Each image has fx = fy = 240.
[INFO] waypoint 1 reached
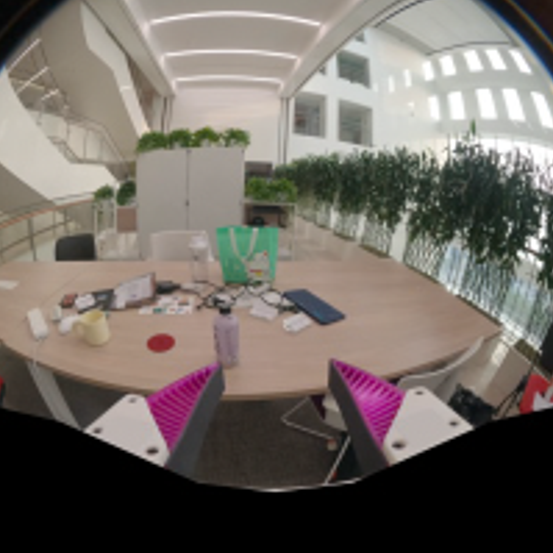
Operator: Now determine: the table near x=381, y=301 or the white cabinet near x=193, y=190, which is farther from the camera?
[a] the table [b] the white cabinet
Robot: b
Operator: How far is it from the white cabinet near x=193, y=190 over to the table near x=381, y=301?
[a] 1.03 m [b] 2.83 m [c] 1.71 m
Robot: b
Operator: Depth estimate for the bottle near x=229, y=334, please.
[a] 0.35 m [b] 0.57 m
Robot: b
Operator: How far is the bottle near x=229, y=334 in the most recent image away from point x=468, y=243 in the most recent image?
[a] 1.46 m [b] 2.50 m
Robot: b
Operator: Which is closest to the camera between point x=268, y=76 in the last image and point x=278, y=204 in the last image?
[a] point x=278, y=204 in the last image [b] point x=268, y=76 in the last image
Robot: a
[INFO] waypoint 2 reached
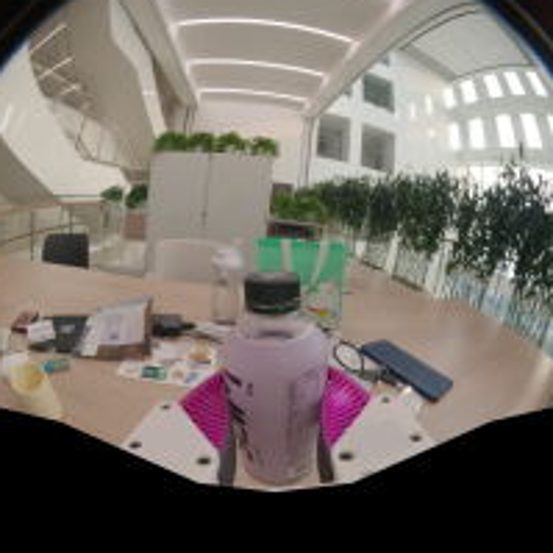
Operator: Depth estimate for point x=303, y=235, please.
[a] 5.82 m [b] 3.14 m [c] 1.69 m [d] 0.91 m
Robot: b
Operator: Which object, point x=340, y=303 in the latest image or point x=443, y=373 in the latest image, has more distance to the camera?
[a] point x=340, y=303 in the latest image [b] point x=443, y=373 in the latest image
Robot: a
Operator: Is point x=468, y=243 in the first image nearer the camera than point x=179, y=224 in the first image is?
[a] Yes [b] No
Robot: a
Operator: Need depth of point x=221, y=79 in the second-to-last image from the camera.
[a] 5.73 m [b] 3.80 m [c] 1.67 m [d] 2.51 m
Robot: a
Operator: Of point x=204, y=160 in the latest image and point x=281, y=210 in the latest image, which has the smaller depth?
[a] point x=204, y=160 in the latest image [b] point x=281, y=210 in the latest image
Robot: a
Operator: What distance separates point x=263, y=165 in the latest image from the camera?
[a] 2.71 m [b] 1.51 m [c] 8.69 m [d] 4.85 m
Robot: a
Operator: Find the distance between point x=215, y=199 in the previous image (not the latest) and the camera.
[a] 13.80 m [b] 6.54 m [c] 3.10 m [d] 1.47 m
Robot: c
